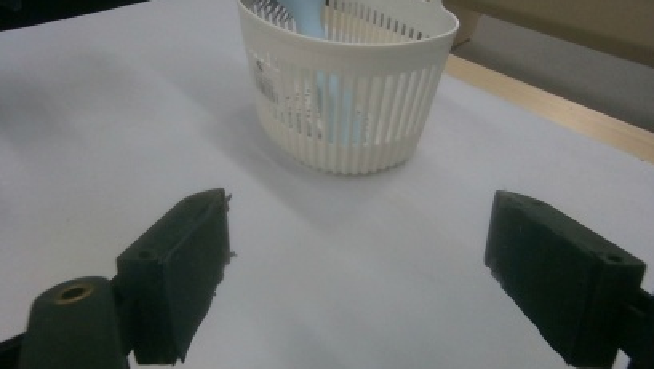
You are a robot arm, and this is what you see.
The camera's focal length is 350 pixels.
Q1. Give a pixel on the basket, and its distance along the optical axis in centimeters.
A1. (346,96), 20.7 cm

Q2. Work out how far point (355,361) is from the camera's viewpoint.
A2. 17.0 cm.

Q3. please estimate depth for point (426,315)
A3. The camera is 18.8 cm from point (426,315).

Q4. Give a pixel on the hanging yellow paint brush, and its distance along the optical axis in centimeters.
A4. No hanging yellow paint brush in view, so I can't say.

